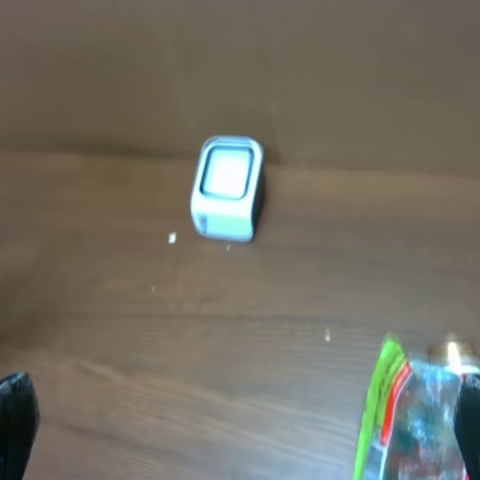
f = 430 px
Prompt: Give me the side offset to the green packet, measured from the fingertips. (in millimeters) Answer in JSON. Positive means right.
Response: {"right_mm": 147}

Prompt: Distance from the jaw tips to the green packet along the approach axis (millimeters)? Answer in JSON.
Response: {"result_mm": 212}

